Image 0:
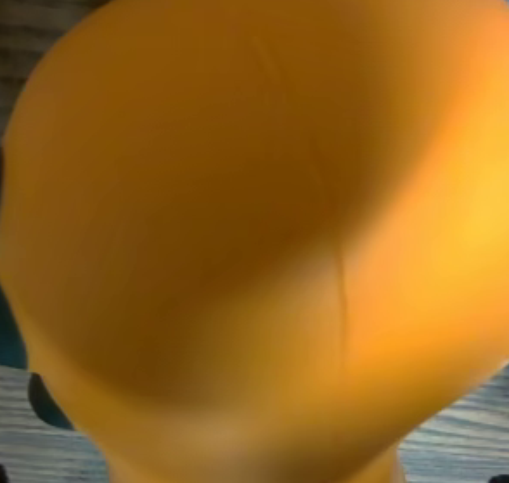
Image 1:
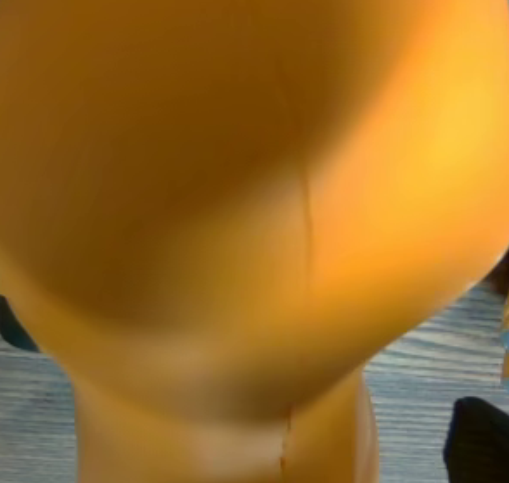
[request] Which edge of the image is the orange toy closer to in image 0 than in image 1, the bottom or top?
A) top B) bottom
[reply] B)
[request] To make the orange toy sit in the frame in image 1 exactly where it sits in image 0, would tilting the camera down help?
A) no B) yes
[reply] A)
